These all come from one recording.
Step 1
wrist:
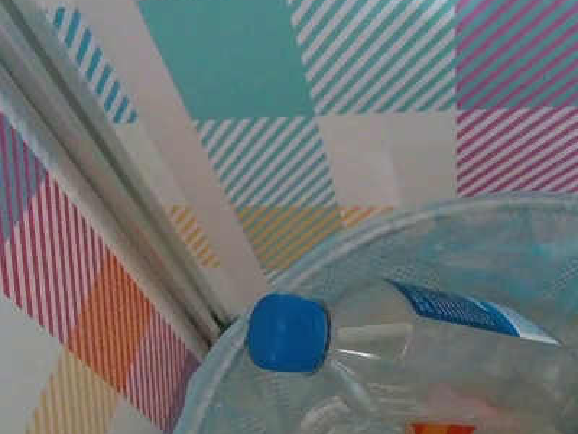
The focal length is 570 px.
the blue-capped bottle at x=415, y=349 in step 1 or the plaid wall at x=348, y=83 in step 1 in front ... The blue-capped bottle
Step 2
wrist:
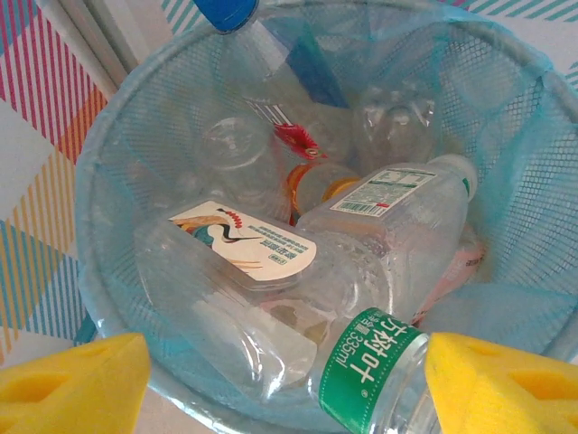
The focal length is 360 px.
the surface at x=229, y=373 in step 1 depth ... 0.24 m
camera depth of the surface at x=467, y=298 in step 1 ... 0.26 m
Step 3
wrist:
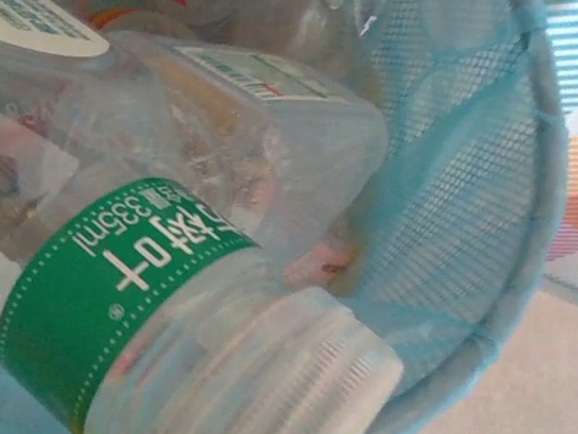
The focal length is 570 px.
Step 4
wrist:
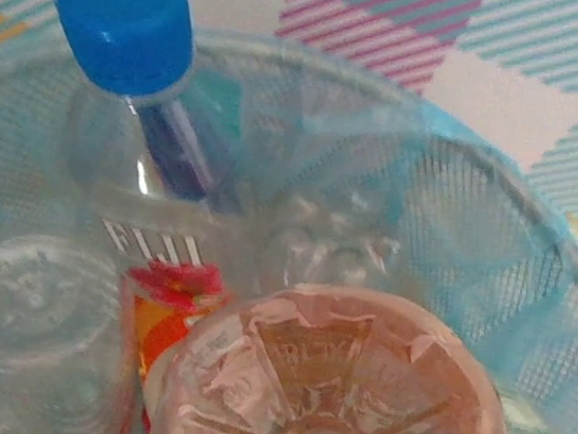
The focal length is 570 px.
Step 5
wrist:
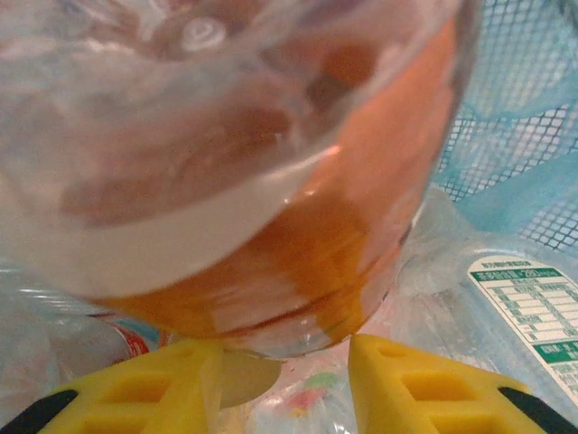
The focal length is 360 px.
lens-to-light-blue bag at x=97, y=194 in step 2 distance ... 0.19 m
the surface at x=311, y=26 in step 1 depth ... 0.32 m
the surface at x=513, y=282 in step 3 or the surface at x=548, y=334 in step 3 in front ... The surface at x=513, y=282 in step 3
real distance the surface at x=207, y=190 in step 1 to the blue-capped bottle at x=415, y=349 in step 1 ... 0.26 m
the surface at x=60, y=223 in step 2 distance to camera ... 0.39 m
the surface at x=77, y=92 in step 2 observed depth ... 0.37 m
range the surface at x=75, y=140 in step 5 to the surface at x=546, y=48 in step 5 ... 0.33 m
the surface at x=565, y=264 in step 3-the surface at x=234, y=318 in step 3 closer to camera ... The surface at x=234, y=318 in step 3
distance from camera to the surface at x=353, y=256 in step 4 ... 0.23 m
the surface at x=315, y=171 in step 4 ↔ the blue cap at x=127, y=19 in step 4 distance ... 0.12 m
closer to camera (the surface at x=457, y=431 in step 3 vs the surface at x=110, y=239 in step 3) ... The surface at x=110, y=239 in step 3
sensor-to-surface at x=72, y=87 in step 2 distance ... 0.36 m
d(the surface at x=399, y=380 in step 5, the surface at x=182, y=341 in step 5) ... 0.05 m
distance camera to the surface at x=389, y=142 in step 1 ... 0.37 m
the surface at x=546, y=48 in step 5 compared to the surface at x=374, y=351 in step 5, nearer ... The surface at x=374, y=351 in step 5
